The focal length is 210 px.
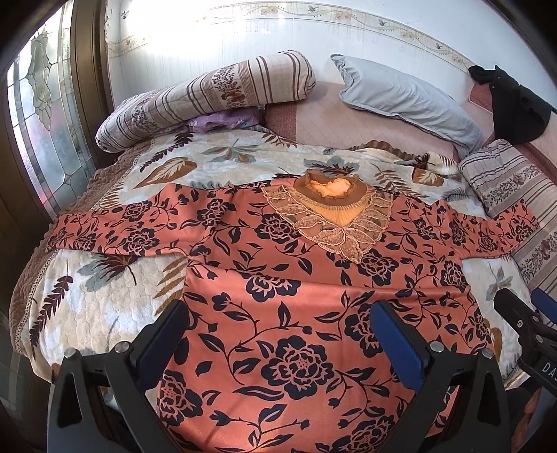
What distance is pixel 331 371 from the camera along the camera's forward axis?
19.6cm

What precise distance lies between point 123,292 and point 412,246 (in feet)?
1.601

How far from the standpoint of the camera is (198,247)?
0.296 meters

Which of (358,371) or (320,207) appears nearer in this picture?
(358,371)

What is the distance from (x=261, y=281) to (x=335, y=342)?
0.115m

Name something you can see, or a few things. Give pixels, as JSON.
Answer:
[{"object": "lace collar", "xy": [334, 223]}, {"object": "window", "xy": [45, 115]}]

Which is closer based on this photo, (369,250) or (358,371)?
(358,371)

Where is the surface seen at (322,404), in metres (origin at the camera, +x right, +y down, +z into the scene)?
(0.047, 0.174, 0.172)

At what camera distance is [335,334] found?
0.226 meters

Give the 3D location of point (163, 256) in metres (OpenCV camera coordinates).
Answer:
(-0.178, 0.027, 0.299)

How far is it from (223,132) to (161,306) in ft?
1.767

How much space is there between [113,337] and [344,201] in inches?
18.11

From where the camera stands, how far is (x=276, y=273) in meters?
0.293

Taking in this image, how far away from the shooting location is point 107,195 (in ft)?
1.364

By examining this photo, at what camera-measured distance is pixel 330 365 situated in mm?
201

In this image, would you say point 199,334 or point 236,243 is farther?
point 236,243

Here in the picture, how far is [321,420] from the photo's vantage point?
0.161 meters

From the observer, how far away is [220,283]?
10.20 inches
